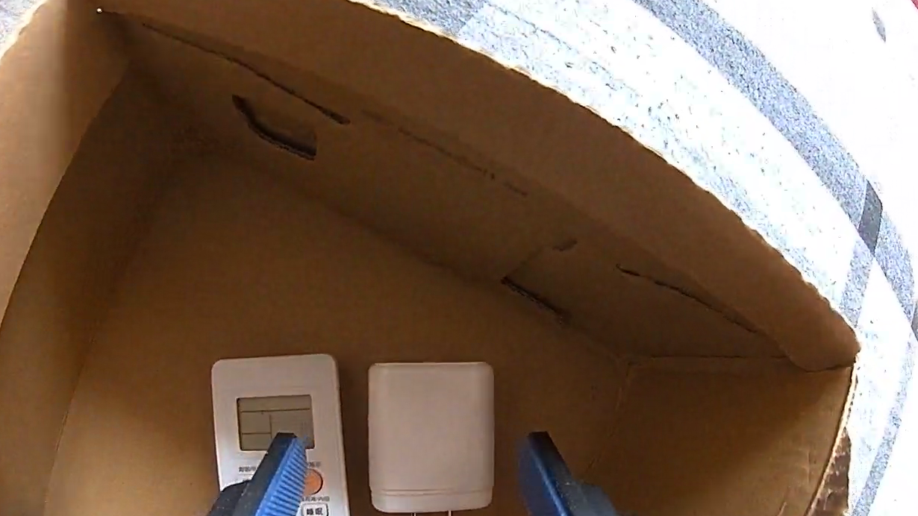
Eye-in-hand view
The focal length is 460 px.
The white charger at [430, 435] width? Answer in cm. 4.1
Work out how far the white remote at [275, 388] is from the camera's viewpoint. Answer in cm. 15.5
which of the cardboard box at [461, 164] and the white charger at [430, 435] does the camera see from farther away white charger
